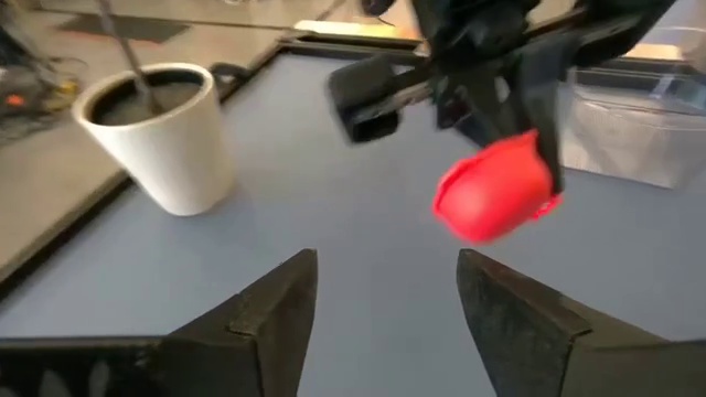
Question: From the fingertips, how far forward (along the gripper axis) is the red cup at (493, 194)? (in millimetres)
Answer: 68 millimetres

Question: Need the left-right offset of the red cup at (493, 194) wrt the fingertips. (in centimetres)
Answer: Right by 5.7 centimetres

